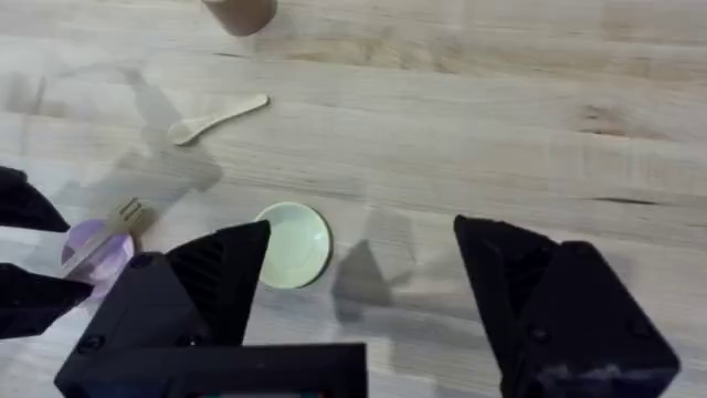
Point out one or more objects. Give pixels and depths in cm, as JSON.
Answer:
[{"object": "plate", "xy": [112, 259], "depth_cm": 39.8}]

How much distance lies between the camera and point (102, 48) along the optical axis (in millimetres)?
451

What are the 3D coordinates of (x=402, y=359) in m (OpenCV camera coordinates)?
(0.038, 0.145, 0.351)

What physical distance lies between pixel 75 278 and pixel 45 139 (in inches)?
6.39

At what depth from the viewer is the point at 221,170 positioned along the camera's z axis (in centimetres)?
40.5

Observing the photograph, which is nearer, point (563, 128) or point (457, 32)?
point (563, 128)

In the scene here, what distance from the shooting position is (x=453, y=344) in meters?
0.347

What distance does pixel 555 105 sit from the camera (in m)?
0.371

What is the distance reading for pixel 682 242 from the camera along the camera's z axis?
0.337 meters

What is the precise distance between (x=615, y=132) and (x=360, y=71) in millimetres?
241

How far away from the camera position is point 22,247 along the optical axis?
1.377 ft

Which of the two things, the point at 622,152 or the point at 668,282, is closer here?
the point at 668,282

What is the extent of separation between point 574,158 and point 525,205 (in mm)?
61

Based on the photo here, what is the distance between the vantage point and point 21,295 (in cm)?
29.8

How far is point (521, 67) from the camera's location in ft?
1.252

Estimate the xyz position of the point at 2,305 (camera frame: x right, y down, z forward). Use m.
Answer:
(-0.250, 0.079, 0.284)

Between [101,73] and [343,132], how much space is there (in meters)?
0.283
